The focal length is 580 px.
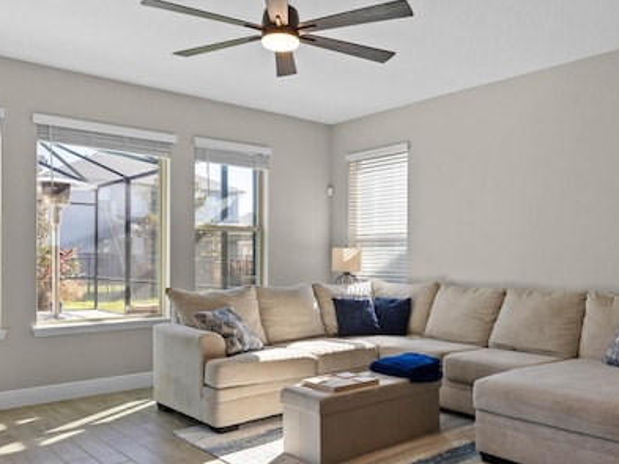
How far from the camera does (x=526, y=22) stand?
3890 millimetres

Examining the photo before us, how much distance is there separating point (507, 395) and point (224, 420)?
1.87m

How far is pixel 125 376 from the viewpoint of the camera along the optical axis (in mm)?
5172

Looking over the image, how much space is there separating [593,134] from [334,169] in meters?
3.04

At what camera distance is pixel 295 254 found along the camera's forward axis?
6.59m

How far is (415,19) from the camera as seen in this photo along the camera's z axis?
153 inches

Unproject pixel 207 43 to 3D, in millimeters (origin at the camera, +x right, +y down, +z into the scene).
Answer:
(-751, -1384, 4383)

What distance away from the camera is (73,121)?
4995mm

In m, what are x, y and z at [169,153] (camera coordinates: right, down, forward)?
(-1.33, -0.74, 5.59)

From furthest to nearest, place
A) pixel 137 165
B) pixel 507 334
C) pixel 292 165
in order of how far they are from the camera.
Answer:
1. pixel 292 165
2. pixel 137 165
3. pixel 507 334

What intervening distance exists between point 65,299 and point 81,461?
79.3 inches

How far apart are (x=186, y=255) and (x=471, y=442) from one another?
10.6ft

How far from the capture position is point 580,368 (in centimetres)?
350

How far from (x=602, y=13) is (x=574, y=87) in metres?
1.00

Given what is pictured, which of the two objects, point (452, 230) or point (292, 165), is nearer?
point (452, 230)

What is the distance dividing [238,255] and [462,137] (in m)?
2.58

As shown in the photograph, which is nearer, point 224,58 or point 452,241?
point 224,58

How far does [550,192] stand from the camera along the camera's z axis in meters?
4.81

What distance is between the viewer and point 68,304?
505cm

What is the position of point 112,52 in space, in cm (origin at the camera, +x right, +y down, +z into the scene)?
(-150, -136, 457)

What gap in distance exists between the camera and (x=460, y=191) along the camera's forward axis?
5.52 metres

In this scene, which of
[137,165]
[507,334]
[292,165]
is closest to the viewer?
[507,334]

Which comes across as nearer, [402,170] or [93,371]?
[93,371]
